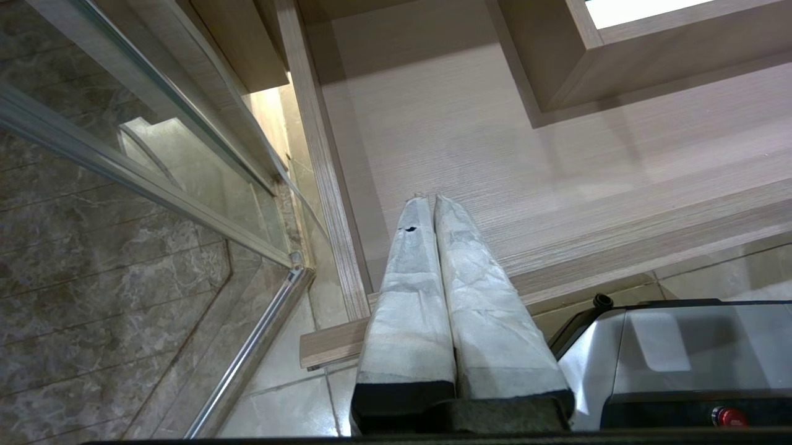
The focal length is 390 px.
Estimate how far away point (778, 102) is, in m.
0.469
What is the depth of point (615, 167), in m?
0.446
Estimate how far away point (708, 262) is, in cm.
66.7
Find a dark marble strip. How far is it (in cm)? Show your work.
Pixel: (42, 360)
Opposite edges: (100, 321), (112, 366)
Span in pixels = √((112 − 100)² + (366 − 321)²) = 47 px
Real span ≈ 7.5 cm
Depth = focal length × real span ÷ span in pixels = 390 × 7.5 ÷ 47 = 62.2 cm
